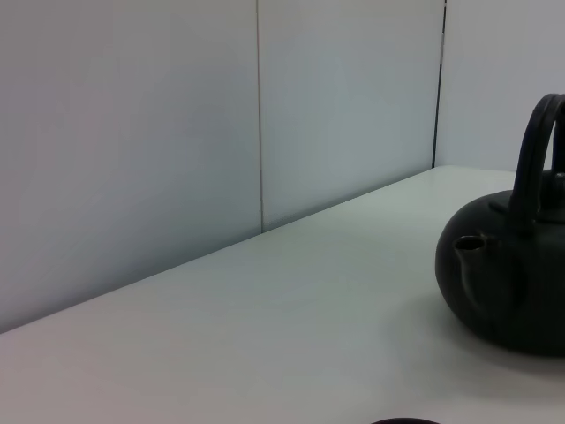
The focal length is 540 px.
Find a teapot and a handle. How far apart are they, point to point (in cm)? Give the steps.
Teapot: pixel (500, 247), depth ≈ 30.4 cm
Handle: pixel (524, 200), depth ≈ 31.2 cm
Difference across the image ≈ 3.1 cm
Depth difference = 31.2 − 30.4 = 0.8 cm
Distance = √(difference across the image² + depth difference²) = √(3.1² + 0.8²) = 3.2 cm
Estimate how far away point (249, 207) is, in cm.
58.6
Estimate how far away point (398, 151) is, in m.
0.797
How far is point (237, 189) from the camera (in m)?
0.568
